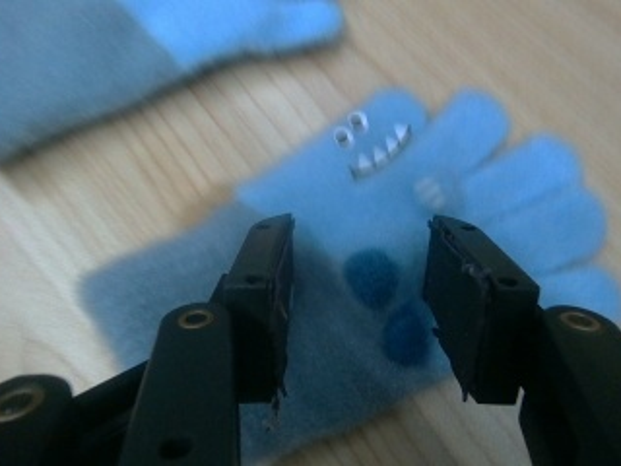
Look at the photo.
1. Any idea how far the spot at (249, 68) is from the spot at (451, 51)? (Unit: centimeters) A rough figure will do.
7
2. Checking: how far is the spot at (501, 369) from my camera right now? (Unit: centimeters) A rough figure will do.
7
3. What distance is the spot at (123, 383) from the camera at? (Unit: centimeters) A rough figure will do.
7
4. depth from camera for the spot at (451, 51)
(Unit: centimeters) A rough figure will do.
14
